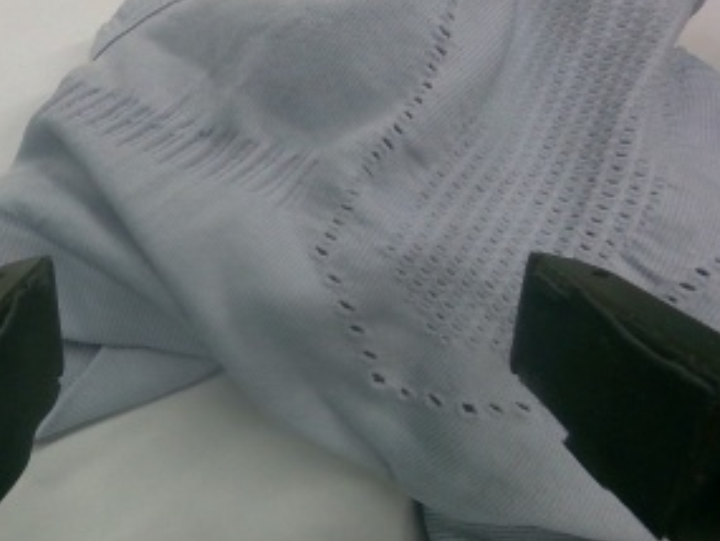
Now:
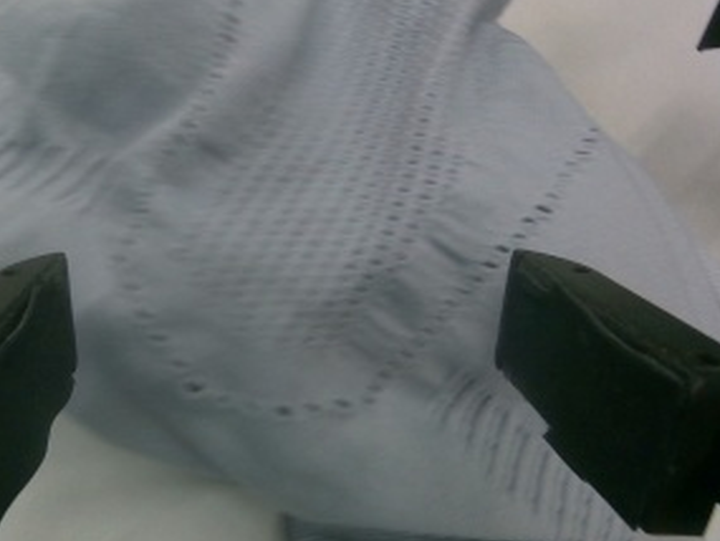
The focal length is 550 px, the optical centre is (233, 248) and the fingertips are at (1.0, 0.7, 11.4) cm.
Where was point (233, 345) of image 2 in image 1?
[426, 341]
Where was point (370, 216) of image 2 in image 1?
[563, 229]
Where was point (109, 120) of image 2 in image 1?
[307, 118]
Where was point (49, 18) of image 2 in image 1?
[254, 18]
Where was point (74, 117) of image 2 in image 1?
[271, 113]
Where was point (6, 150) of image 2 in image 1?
[198, 139]
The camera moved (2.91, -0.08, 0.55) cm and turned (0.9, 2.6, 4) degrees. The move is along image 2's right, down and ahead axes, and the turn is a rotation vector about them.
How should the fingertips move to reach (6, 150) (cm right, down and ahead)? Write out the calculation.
Match in image 1: (198, 139)
Lens distortion: small
With the camera's turn undone = (198, 139) rotated by (-0.9, -2.6, -4) degrees = (166, 151)
Shift in x = 166 − 6 = 160 px
Pixels from centre = 166 − 233 = -67 px
Depth = (focal length × move right − pixels from centre × move ahead) / shift = (550 × 2.91 − (-67) × 0.55) / 160 = (1600.5 − (-36.85)) / 160 = 1637.35 / 160 = 10.2 cm
Right of the camera = (x − centre x) × depth / focal length = (6 − 233) × 10.2 / 550 = -4.2 cm
Down from the camera = (y − centre y) × depth / focal length = (150 − 248) × 10.2 / 550 = -1.8 cm
Offset = (right, down, depth) − fingertips = (-4.2, -1.8, 10.2) − (1.0, 0.7, 11.4) = (-5.2, -2.5, -1.2) cm
Between the fingers? no
